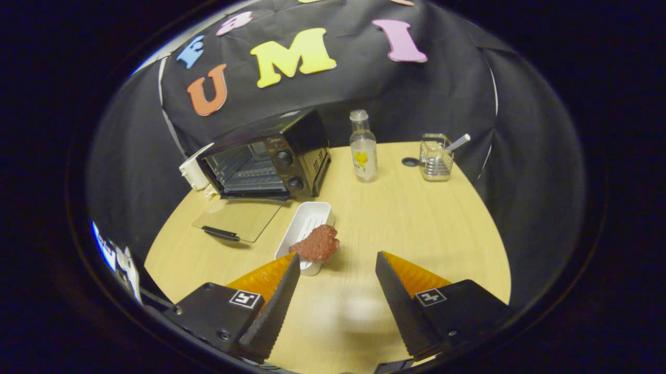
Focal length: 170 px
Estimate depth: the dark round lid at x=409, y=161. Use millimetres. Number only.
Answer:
451
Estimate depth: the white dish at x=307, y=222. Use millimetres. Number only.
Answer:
328
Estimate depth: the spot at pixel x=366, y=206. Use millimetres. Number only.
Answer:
350
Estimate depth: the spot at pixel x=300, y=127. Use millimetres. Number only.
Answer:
341
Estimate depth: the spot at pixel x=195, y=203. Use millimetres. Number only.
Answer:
523
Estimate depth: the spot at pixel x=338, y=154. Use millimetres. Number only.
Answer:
583
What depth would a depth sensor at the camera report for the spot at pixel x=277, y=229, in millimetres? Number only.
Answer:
345
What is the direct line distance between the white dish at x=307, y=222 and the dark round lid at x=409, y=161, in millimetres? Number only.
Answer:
349
